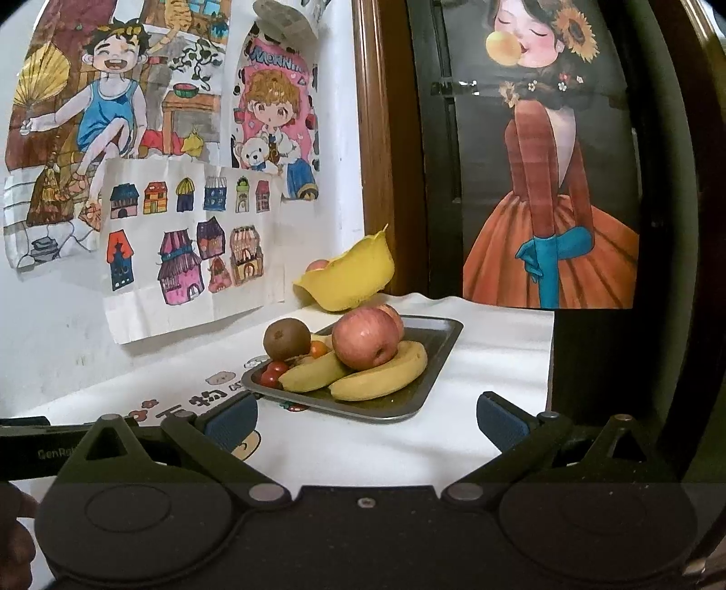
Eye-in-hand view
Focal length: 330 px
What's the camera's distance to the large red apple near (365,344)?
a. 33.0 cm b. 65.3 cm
a
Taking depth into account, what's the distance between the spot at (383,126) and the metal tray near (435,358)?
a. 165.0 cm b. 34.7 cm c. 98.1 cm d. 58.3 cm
d
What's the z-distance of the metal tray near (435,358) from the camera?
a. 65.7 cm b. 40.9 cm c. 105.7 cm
b
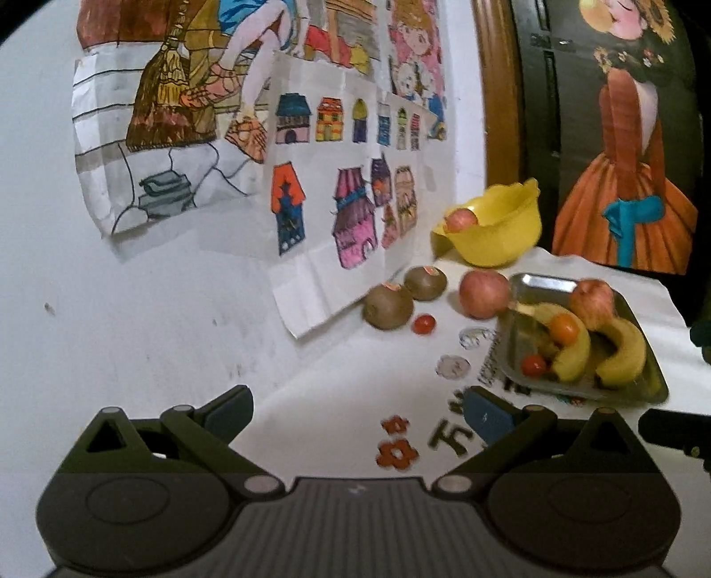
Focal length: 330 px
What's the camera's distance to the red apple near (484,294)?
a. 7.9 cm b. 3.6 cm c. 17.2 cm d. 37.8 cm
d
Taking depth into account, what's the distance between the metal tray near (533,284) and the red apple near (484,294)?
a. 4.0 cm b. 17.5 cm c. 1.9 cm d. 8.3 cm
b
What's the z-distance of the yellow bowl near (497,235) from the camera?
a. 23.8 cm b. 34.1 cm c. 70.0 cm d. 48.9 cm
d
